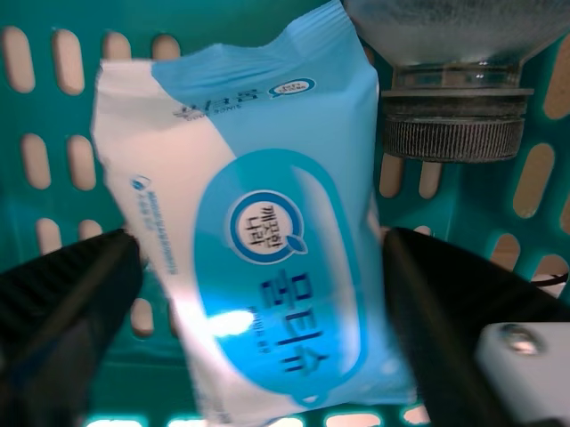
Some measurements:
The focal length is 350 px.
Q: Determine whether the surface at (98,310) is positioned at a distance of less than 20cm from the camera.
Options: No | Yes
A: Yes
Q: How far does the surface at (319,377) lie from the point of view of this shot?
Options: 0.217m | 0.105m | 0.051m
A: 0.105m
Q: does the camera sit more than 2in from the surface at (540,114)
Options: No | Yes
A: Yes
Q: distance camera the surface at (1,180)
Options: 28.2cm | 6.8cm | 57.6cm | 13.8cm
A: 13.8cm
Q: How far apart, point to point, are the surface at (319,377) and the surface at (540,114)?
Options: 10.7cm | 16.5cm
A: 10.7cm
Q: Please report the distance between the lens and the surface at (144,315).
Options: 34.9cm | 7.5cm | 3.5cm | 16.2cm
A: 16.2cm
